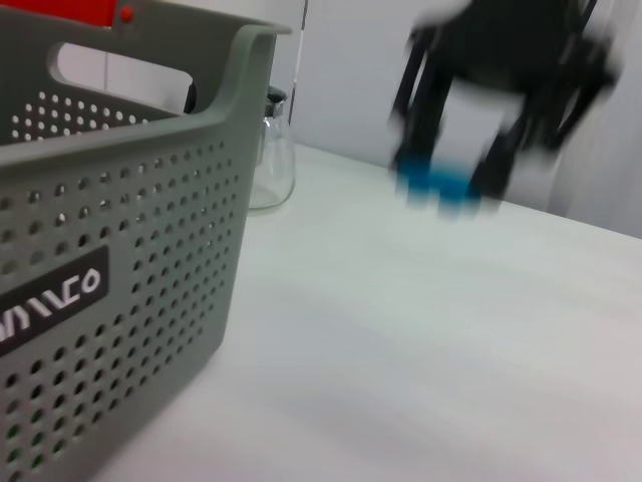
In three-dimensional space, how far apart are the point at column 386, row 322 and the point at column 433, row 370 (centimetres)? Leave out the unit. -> 5.9
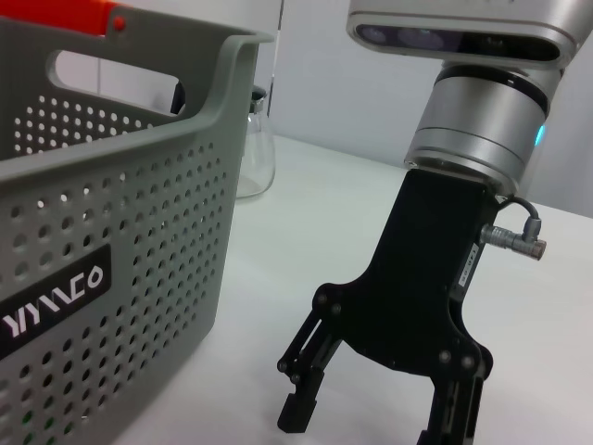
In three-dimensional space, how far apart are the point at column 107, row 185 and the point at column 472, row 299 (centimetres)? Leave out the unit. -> 35.1
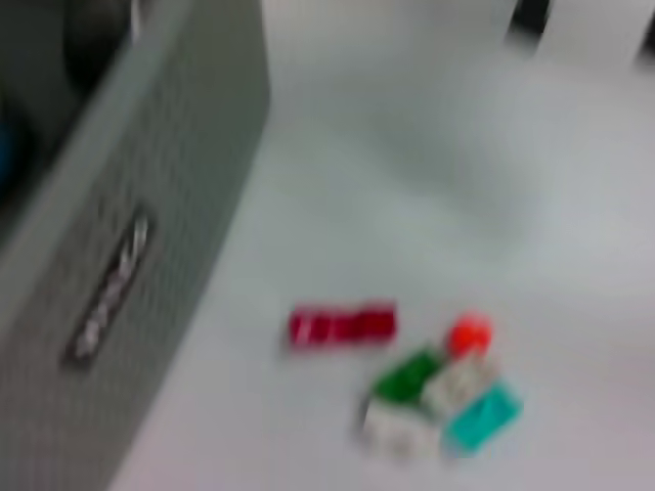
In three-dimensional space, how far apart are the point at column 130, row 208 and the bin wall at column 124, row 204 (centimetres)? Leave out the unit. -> 0.5
